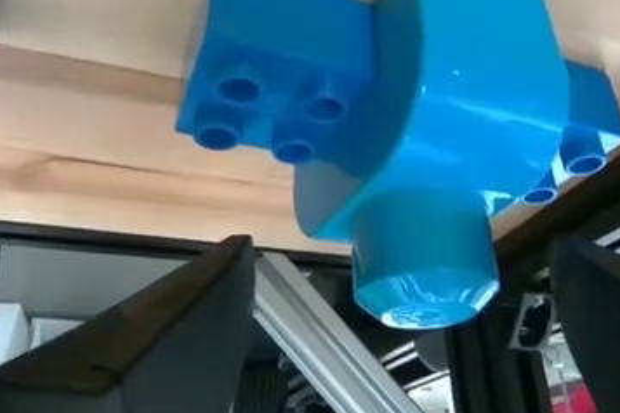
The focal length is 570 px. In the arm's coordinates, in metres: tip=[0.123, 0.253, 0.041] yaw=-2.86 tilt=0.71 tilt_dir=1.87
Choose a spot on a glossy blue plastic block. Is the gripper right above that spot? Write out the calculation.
Glossy blue plastic block: pixel (441, 132)
Going straight down, the gripper lands at: (412, 256)
Gap right in the picture ≈ 0.004 m
Gap up in the picture ≈ 0.025 m
Picture right, in the arm's axes = (cos(yaw), sin(yaw)) = (cos(-2.86), sin(-2.86)) = (-0.961, -0.278)
Picture up, in the arm's axes = (-sin(yaw), cos(yaw)) = (0.278, -0.961)
Move = gap right · picture right + gap up · picture up = 0.004 · (-0.961, -0.278) + 0.025 · (0.278, -0.961) = (0.003, -0.025) m
Goal = tip + move = (0.123, 0.253) + (0.003, -0.025) = (0.126, 0.228) m
Length of the move = √(0.003² + (-0.025)²) = 0.025 m
Lined up (within 0.02 m)? 0.025 ≥ 0.02, so no
